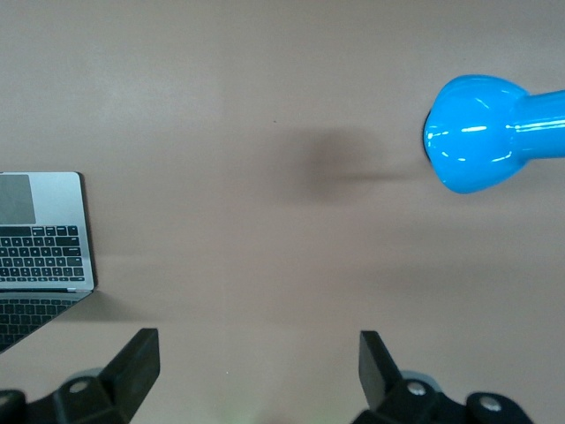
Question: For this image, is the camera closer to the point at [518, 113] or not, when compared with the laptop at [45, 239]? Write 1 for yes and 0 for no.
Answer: 1

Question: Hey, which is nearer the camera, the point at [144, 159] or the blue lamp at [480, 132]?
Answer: the blue lamp at [480, 132]

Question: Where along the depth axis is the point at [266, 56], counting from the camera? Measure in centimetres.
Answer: 53.2 cm

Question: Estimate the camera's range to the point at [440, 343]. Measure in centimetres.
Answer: 62.6 cm

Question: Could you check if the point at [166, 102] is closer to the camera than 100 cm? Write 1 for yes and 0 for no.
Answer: 1

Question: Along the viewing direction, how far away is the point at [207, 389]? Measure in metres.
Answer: 0.650 m

